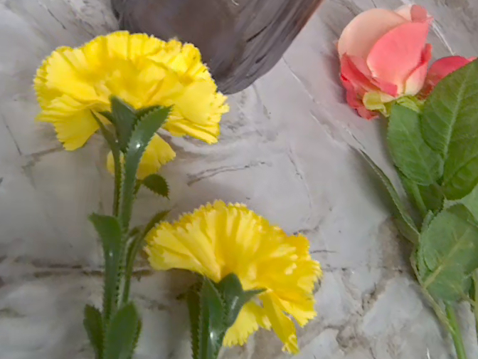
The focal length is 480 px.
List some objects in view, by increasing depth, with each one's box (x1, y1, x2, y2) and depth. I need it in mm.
- yellow carnation flower: [34, 31, 228, 170]; 186 mm
- yellow carnation flower: [147, 201, 322, 353]; 187 mm
- pink rose flower: [337, 5, 432, 119]; 296 mm

